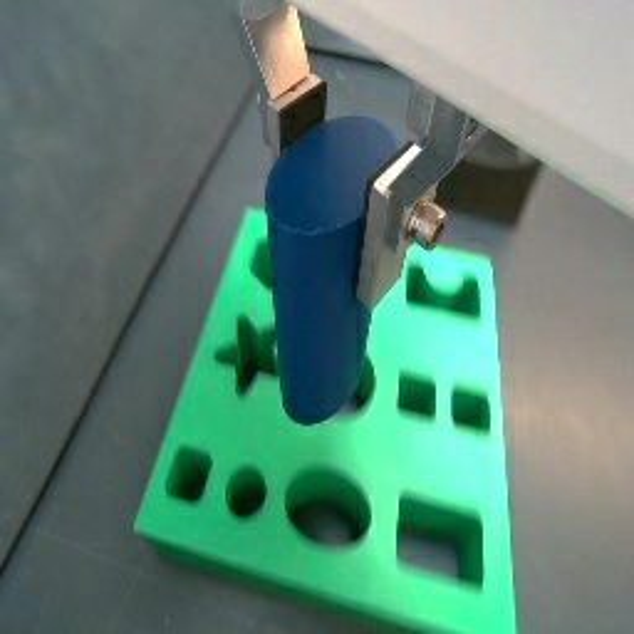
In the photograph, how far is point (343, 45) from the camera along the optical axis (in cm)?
62.1

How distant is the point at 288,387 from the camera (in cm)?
18.1

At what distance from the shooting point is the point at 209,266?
1.338ft

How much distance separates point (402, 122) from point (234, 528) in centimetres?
45.5

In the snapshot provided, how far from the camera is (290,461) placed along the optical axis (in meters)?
0.26

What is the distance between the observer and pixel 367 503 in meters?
0.25

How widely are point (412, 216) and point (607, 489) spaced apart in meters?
0.31

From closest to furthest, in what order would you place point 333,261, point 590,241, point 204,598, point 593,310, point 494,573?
point 333,261 → point 494,573 → point 204,598 → point 593,310 → point 590,241

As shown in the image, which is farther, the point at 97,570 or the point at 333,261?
the point at 97,570

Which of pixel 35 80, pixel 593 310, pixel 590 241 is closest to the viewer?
pixel 35 80

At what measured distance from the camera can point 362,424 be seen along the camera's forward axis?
273mm

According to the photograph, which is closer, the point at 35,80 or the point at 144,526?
the point at 144,526

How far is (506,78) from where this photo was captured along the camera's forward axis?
0.06 meters

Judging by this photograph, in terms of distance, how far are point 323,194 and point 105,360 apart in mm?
296

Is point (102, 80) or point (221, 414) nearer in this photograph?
point (221, 414)

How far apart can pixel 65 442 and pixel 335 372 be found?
0.26 meters

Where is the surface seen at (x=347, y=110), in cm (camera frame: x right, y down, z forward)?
(5.4, -22.2, 54.7)

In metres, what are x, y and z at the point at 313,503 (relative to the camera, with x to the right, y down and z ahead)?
(0.003, 0.104, 0.292)

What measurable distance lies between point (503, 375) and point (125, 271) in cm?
36.4

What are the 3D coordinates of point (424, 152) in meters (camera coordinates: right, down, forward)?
(0.031, -0.034, 0.105)

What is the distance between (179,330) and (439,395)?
23.8cm

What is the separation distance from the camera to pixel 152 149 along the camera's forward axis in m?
0.42

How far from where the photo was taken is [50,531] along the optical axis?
285 millimetres
